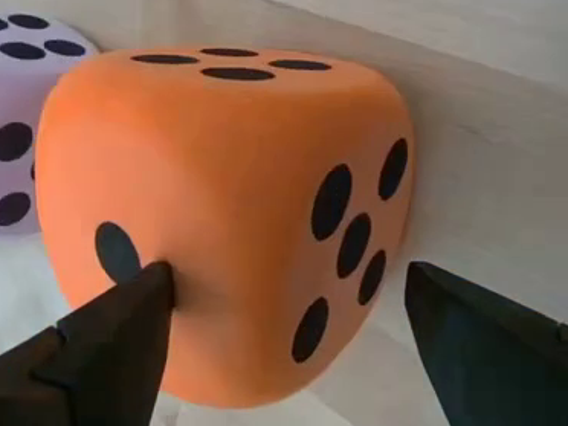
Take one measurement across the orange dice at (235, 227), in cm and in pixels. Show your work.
Actual size ≈ 10.5 cm
Opposite edges: (41, 227), (403, 227)
Size in pixels = 403 - 41 = 362 px
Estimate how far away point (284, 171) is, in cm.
9.9
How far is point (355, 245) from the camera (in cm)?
12.6
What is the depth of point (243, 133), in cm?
9.9
